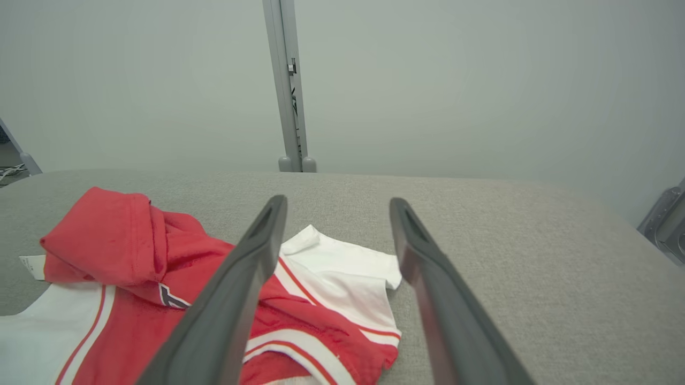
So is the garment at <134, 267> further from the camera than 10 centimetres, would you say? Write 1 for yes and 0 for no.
1
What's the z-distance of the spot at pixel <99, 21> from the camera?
60.1 centimetres
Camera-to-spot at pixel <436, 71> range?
57.8 centimetres
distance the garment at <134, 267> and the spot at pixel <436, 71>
62.3 centimetres
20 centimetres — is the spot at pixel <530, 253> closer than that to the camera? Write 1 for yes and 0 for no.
0
